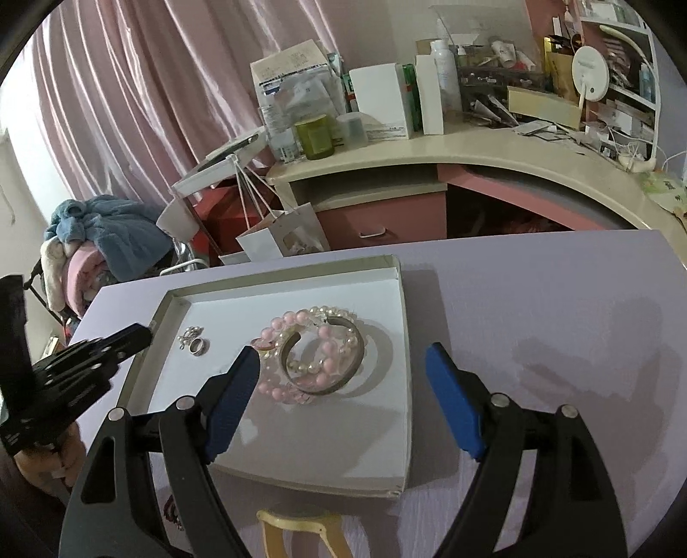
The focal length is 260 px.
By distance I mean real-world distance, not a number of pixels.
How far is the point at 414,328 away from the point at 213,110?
3.242ft

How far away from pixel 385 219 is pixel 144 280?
555mm

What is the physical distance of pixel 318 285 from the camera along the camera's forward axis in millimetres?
259

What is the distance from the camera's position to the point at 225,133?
31.68 inches

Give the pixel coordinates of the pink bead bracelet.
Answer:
[279, 386]

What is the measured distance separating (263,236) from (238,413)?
51.0 cm

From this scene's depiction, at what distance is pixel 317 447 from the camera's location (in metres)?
0.16

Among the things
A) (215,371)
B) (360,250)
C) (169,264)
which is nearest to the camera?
(215,371)

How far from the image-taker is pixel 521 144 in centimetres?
42.4

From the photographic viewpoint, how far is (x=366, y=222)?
636mm

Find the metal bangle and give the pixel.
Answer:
[323, 365]

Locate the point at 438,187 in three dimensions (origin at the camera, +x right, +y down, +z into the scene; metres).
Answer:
(0.214, -0.207, 0.545)

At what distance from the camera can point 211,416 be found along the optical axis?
6.6 centimetres

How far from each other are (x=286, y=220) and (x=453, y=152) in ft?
1.26

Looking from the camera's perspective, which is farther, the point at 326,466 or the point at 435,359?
the point at 326,466

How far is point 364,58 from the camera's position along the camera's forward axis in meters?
0.63

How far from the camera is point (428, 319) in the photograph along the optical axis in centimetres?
20.6

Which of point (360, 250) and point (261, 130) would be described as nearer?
point (360, 250)

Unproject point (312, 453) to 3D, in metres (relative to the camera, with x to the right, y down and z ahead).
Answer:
(-0.021, 0.121, 0.155)

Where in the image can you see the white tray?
(398, 301)
